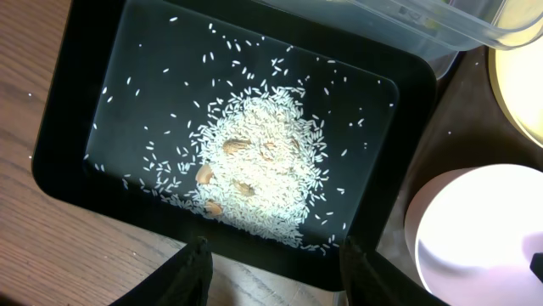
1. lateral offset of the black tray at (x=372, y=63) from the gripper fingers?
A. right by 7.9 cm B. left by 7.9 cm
A
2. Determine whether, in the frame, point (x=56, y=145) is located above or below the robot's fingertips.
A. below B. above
B
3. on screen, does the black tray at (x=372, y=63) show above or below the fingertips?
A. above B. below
A
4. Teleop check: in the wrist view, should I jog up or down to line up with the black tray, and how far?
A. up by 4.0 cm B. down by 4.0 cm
A
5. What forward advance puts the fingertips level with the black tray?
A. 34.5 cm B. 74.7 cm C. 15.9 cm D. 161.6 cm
C
